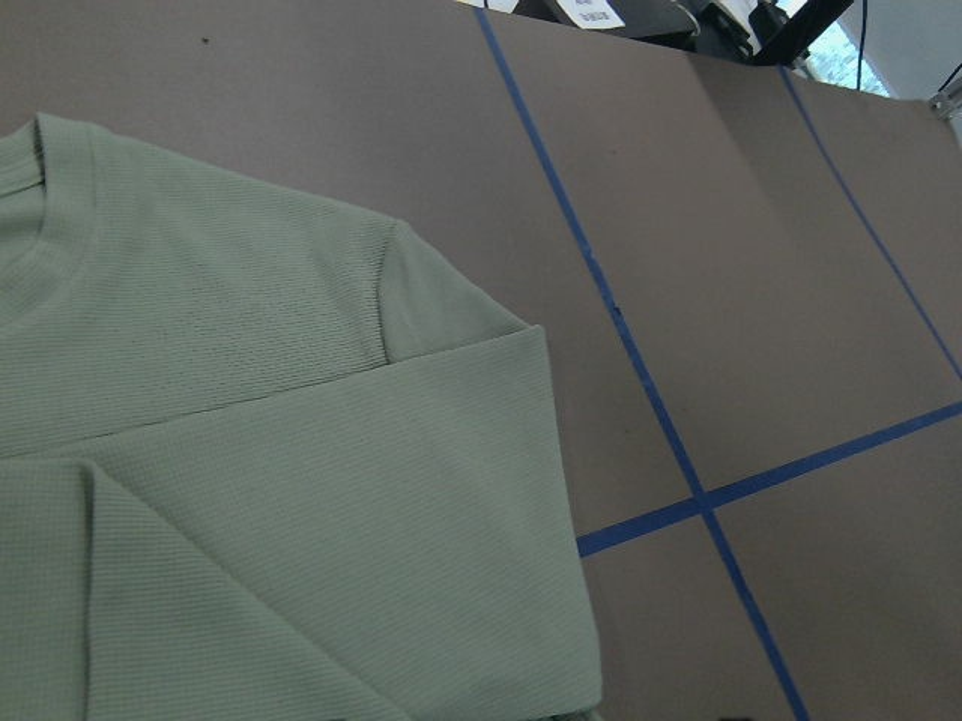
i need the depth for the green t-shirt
approx. 29.6cm
